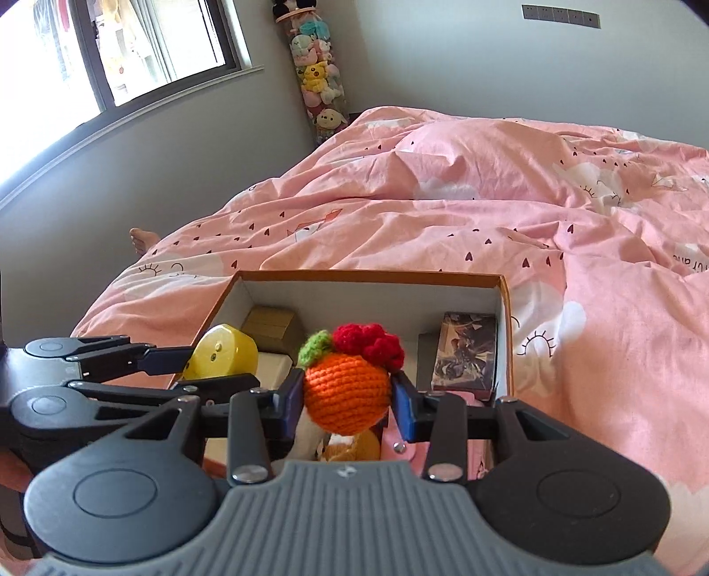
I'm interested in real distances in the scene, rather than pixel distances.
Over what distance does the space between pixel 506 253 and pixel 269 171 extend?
5.826ft

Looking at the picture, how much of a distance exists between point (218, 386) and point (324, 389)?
81 millimetres

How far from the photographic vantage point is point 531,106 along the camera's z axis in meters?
1.471

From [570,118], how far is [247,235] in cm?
188.6

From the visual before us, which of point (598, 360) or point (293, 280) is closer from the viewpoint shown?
point (598, 360)

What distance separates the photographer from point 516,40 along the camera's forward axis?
1231 millimetres

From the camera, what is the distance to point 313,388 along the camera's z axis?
0.126m

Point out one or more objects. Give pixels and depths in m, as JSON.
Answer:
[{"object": "crocheted orange", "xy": [346, 390], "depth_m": 0.123}]

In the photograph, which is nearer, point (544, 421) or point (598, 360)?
point (544, 421)

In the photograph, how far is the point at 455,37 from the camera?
1.389 m

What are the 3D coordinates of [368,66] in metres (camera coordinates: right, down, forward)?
(0.128, -1.497, 1.758)

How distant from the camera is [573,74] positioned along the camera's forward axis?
1.189 metres

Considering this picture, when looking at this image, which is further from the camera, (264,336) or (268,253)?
(268,253)

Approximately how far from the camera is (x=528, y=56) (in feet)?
4.141

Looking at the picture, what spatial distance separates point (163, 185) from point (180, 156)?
0.568 feet

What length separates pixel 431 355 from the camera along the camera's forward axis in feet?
1.129

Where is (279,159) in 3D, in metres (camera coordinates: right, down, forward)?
(-0.428, -0.868, 1.918)

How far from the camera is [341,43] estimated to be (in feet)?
5.570
